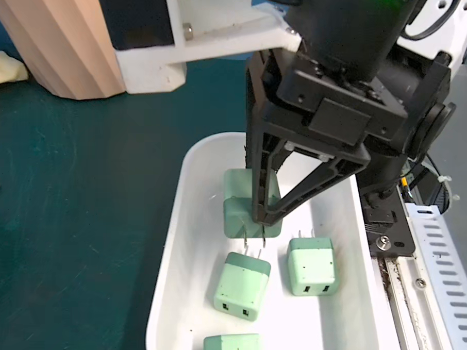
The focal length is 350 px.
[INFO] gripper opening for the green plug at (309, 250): 40 mm
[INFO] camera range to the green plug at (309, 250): 307 mm
